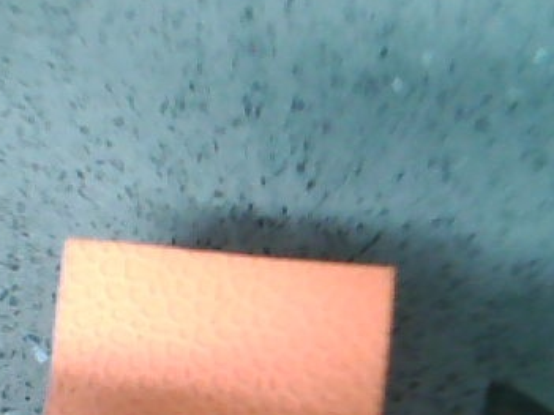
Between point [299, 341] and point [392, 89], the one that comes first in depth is point [299, 341].
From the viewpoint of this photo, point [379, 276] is 135 millimetres away.
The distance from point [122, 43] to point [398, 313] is 102 millimetres.
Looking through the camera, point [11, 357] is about 196 millimetres away.
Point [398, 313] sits 196 millimetres from the camera.
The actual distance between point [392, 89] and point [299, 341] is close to 95 millimetres.
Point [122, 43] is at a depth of 211 millimetres.
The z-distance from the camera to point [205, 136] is 206 millimetres.
